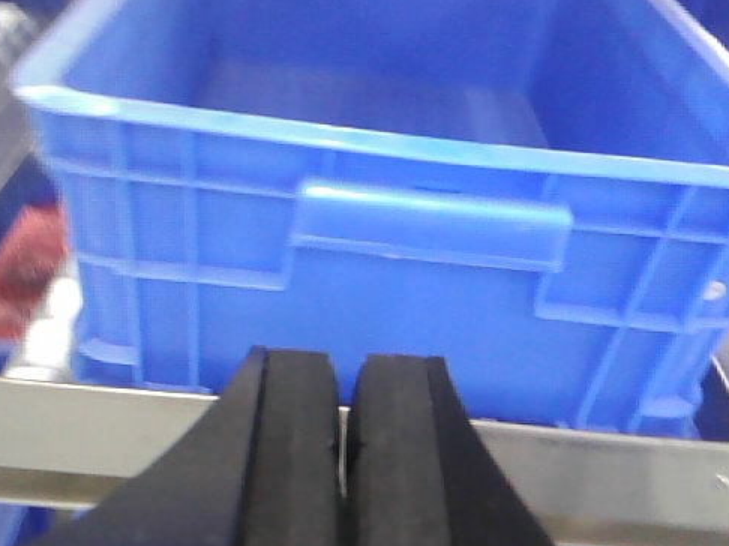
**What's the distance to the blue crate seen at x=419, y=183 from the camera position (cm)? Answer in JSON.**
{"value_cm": 29.2}

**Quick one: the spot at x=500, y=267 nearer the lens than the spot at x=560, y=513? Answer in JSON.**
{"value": true}

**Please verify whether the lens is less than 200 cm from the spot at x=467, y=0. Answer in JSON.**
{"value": true}

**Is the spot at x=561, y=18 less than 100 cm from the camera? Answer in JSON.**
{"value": true}

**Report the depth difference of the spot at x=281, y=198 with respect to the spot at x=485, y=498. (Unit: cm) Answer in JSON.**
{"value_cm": 21.0}

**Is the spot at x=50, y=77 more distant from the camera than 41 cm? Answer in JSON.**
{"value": false}

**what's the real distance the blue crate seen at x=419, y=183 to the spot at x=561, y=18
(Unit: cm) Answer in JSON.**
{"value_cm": 38.5}

